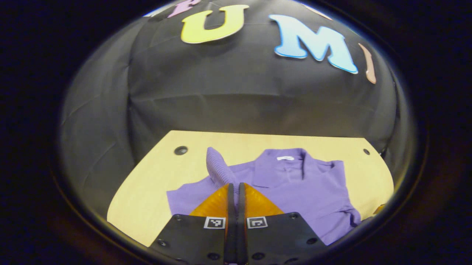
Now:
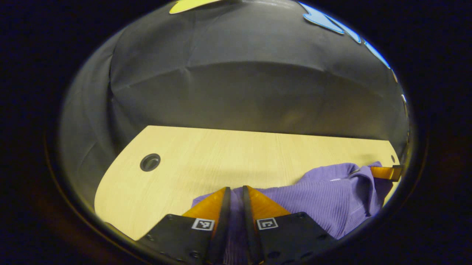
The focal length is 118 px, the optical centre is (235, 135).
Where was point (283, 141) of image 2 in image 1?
[258, 137]
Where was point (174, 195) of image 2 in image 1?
[199, 161]
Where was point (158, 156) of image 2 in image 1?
[185, 145]
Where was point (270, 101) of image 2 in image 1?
[249, 114]
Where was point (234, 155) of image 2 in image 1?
[230, 143]
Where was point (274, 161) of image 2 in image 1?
[251, 145]
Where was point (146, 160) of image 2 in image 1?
[177, 148]
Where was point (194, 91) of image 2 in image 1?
[206, 109]
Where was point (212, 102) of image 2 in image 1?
[217, 115]
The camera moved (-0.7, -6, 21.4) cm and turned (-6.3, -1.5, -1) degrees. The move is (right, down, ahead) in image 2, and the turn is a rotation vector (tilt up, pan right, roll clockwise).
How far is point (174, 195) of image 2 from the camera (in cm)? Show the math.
Same point in image 1: (199, 161)
Lens distortion: too large to triangulate
Depth ≈ 15.1 cm
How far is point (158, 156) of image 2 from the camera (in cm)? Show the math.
Same point in image 1: (185, 145)
Lens distortion: too large to triangulate
Depth ≈ 22.2 cm
